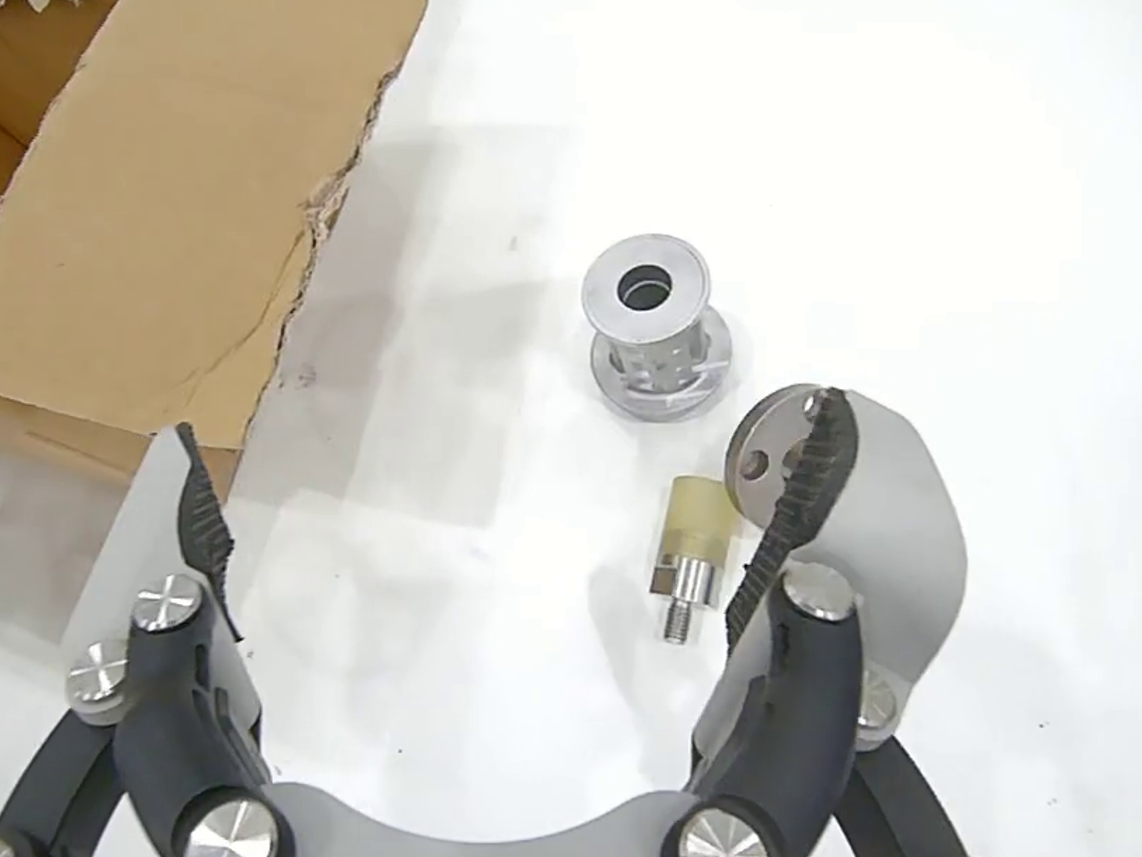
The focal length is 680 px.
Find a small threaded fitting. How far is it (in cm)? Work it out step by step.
Position in the image: (688, 550)
Endpoints: (674, 644), (709, 478)
Span in pixels = √((709 - 674)² + (644 - 478)²) = 170 px
Actual span ≈ 6.4 cm
Depth = focal length × actual span / span in pixels = 680 × 6.4 / 170 = 25.6 cm
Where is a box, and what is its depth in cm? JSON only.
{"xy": [176, 138], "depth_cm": 24.4}
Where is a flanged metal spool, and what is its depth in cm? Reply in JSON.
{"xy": [656, 336], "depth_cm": 23.6}
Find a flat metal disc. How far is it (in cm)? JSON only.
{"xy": [769, 460], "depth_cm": 24.1}
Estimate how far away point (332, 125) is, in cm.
23.8
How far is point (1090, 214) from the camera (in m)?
0.26
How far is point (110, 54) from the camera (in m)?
0.26
